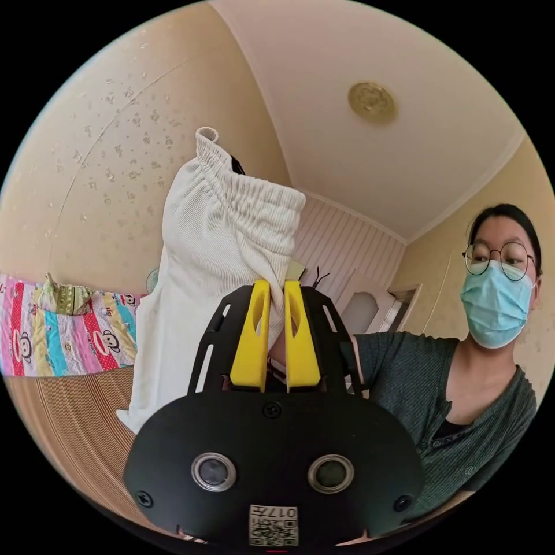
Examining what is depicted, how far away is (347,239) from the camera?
243.6 centimetres

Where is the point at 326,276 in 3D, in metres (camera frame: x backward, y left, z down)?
(-2.389, -0.701, -0.110)

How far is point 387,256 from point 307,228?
1.404m

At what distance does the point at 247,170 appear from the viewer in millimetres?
1615

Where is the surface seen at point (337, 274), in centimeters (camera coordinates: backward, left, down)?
(-236.8, -86.0, -13.7)

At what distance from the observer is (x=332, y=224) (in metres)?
2.505

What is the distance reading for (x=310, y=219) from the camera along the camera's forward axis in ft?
8.436

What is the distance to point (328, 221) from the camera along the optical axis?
2.522m

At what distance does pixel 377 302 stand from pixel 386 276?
45.0cm

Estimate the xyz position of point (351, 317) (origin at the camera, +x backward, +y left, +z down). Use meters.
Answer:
(-2.220, -1.034, 0.497)

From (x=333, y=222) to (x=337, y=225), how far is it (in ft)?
0.253

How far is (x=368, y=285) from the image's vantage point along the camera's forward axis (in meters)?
2.268

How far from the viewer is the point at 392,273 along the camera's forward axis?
225.8cm

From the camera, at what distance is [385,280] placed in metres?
2.254

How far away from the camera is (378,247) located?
2.354 metres
